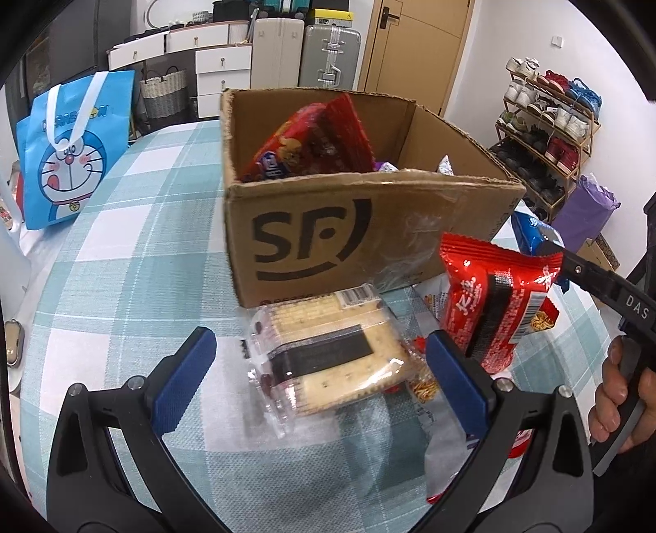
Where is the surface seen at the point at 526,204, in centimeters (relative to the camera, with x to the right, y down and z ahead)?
(136.5, -35.1, 123.9)

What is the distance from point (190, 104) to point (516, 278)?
2.02 metres

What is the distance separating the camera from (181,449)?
0.10 m

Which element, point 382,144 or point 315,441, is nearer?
point 315,441

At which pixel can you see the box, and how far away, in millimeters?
(349, 242), 122 millimeters

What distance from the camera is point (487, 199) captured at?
129mm

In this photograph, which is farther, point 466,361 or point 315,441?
point 315,441

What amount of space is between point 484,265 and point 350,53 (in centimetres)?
174.1

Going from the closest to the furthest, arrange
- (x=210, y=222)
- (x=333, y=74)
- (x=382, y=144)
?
(x=210, y=222) < (x=382, y=144) < (x=333, y=74)

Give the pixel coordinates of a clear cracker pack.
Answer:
(328, 357)

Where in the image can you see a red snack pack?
(492,304)

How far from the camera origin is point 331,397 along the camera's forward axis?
0.10 metres

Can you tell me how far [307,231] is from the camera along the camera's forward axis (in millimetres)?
107

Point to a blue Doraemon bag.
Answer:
(70, 152)

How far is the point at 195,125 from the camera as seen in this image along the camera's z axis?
0.38 m

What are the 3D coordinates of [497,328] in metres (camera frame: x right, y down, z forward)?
(0.081, 0.033, 0.092)

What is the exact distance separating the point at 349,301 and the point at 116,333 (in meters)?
0.17

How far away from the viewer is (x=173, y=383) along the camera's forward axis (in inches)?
2.60

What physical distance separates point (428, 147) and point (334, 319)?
20.3cm

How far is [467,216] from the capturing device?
136 mm

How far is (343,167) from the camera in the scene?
105 mm

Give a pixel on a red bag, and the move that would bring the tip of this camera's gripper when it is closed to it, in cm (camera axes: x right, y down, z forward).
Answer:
(308, 144), offset (-0.5, -8.3, -3.0)
